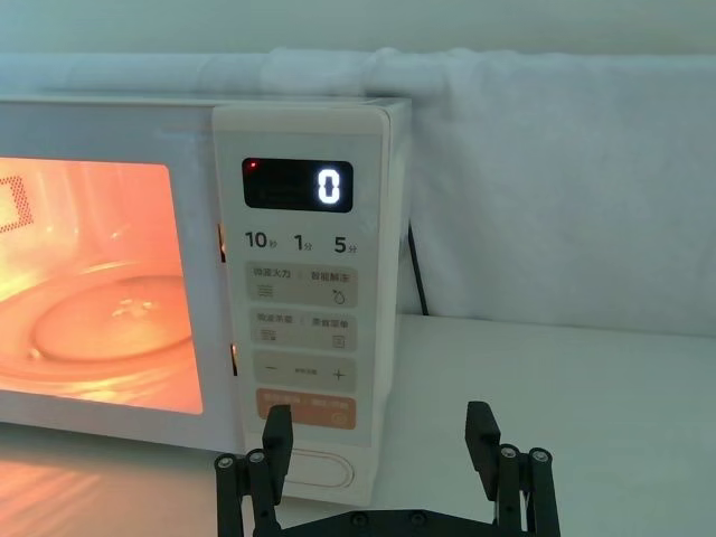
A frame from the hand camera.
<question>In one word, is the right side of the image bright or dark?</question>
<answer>Bright</answer>
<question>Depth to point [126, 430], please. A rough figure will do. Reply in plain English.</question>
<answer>Its depth is about 0.30 meters.</answer>
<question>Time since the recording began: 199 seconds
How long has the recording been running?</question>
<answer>The recording has been running for 199 seconds.</answer>
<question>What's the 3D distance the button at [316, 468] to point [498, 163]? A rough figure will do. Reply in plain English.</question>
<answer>I'd say 0.35 meters.</answer>
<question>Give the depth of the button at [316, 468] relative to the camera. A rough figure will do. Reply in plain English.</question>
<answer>0.27 meters or so.</answer>
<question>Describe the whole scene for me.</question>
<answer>A white microwave with a lit orange interior stands on a pale surface, with its control panel facing the camera. Behind it hangs a light-coloured cloth, and a black cable runs down beside the microwave. The two black jaws of a gripper reach in from the bottom of the view.</answer>
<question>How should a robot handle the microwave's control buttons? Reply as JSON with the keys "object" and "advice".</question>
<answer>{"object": "microwave control buttons", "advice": "Close the gripper and press one button gently with a fingertip, straight toward the panel, then back away."}</answer>
